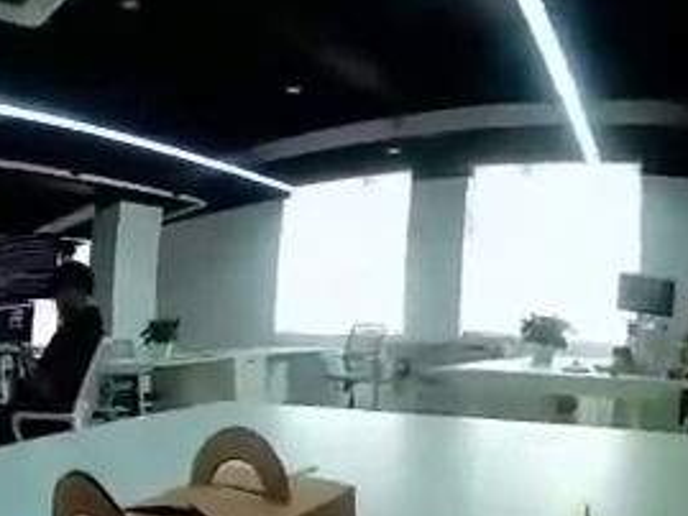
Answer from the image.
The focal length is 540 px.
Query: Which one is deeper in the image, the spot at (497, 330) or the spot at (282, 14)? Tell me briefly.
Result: The spot at (497, 330) is deeper.
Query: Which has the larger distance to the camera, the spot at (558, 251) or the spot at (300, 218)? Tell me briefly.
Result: The spot at (300, 218) is further.
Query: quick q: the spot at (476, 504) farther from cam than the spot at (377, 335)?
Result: no
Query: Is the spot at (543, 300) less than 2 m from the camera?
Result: no
